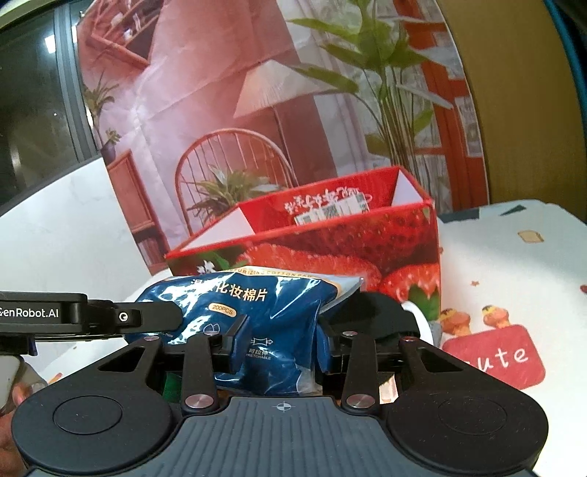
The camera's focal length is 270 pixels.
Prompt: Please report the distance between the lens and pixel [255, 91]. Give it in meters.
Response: 0.648 meters, roughly.

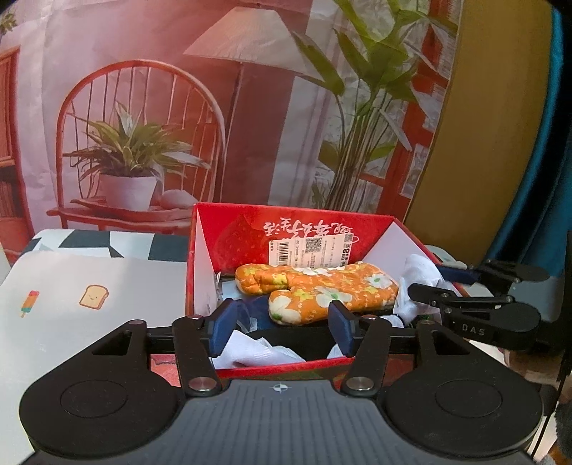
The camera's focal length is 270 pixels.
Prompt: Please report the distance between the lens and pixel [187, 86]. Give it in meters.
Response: 0.418 meters, roughly.

